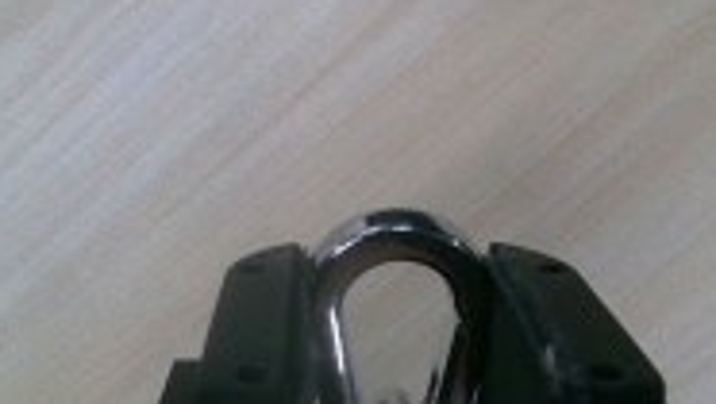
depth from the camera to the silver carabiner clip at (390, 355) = 19 cm.
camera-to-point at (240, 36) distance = 18 cm.
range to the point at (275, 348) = 8 cm.
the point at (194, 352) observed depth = 19 cm.
